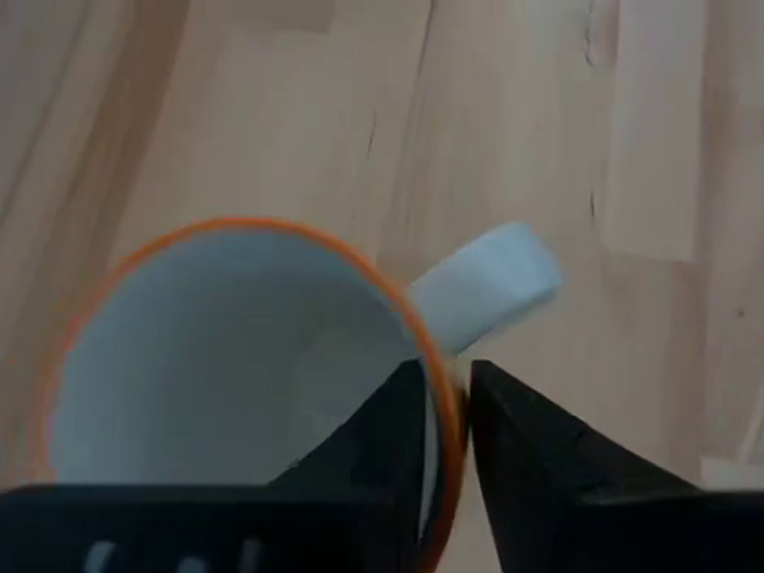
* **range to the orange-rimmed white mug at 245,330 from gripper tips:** 0.051 m.
